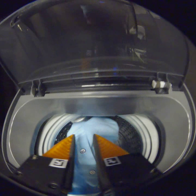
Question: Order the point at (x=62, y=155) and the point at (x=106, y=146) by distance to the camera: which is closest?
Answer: The point at (x=62, y=155).

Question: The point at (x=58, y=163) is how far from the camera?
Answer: 5.5cm.

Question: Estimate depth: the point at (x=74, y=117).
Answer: 17.8cm.

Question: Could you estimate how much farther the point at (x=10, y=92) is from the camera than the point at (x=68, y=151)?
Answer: 8.6cm.

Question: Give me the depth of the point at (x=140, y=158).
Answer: 6.1cm.

